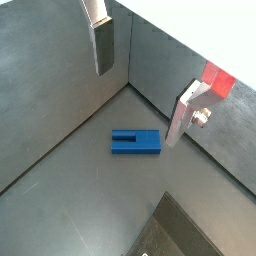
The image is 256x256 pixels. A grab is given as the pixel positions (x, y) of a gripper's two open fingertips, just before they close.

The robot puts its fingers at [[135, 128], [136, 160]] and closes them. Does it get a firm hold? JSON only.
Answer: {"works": true}

